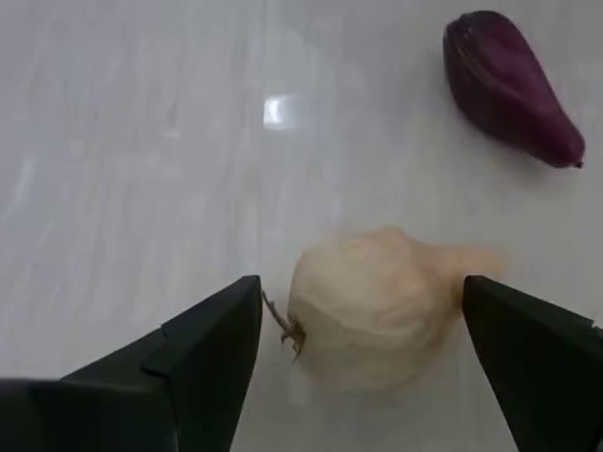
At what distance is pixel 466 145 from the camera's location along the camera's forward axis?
137 millimetres

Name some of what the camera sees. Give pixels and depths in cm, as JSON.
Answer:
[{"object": "cream garlic bulb", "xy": [369, 309], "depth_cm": 9.7}, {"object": "small purple eggplant", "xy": [510, 86], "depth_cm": 11.9}]

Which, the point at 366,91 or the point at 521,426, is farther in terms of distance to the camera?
the point at 366,91

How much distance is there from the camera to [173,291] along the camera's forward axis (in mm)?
133

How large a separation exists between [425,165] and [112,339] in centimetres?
11.6

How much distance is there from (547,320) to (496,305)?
1.3cm

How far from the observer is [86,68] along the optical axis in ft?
0.526

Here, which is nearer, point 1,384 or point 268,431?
point 1,384

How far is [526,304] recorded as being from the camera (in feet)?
0.272

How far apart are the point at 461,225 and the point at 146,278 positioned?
4.10 inches

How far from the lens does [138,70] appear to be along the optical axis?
0.518ft

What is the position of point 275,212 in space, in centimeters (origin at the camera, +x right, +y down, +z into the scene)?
(-0.8, -0.4, 13.7)

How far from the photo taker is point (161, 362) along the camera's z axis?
0.063 m

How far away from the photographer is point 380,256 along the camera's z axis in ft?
0.333

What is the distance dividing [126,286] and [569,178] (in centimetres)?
15.1

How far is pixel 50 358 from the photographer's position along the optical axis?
5.14 inches

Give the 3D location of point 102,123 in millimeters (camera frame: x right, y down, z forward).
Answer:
(-72, -37, 153)

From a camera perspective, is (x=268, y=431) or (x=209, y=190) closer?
(x=268, y=431)
